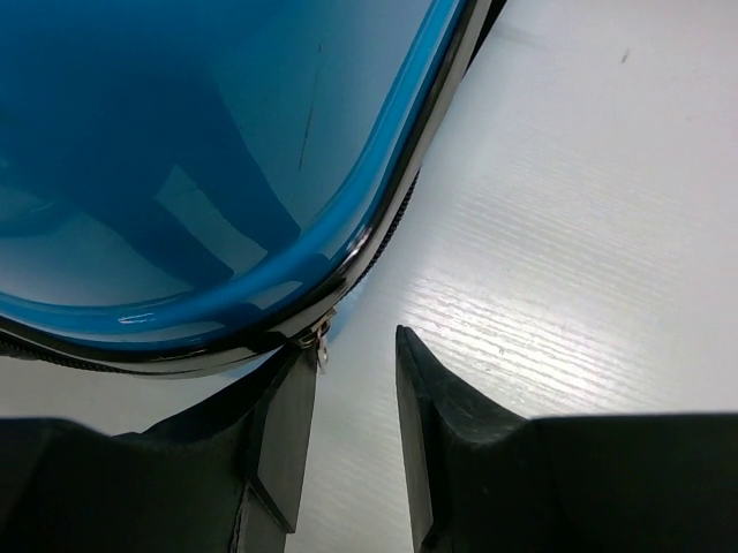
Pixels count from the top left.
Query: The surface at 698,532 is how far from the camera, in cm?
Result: 2.8 cm
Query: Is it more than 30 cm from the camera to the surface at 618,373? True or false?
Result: false
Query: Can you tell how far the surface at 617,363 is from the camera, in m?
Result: 0.231 m
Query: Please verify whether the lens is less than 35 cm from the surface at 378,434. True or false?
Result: true
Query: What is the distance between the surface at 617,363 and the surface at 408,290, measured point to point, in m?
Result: 0.113 m
